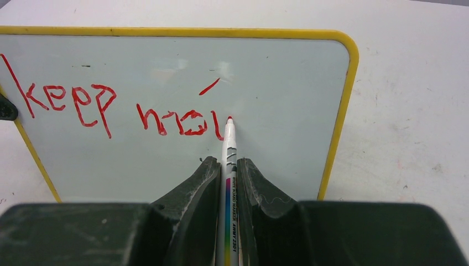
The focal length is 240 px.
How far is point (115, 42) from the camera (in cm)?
17.5
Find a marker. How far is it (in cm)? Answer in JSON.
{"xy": [227, 225], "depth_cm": 11.0}
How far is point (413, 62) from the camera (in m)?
0.408
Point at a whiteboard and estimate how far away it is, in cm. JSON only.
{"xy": [269, 77], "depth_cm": 17.3}
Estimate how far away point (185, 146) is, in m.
0.215
